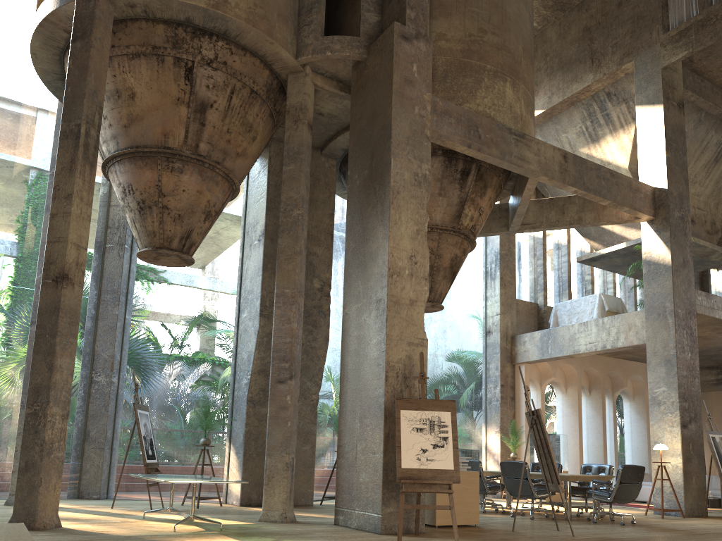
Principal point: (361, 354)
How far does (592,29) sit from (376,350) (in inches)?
437

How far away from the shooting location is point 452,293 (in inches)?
2379

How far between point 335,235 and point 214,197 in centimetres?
4174

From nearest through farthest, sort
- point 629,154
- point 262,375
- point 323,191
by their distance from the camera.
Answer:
1. point 262,375
2. point 323,191
3. point 629,154

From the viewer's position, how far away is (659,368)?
11.7 m

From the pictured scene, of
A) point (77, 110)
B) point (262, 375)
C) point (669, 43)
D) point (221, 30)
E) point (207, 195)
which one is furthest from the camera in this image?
point (669, 43)

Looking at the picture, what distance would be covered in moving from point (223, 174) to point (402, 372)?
408cm

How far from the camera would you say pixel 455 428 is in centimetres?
694

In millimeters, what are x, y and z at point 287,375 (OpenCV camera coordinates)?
(-979, 278, 8234)

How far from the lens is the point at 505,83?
10.5 meters

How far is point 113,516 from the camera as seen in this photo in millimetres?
7971

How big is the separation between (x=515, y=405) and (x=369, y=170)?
9018mm

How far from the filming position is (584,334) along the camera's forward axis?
1381cm

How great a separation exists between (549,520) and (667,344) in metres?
4.55

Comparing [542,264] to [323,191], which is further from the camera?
[542,264]

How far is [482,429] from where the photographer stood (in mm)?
49115

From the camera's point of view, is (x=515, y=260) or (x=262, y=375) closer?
(x=262, y=375)

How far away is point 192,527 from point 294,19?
22.9ft

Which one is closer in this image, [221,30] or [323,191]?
[221,30]

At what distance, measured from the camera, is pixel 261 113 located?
9.14 m

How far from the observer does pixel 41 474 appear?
6516 millimetres

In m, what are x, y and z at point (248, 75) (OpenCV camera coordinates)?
(-1.57, -3.91, 8.66)

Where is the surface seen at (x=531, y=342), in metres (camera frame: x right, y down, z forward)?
(4.17, -0.28, 15.11)
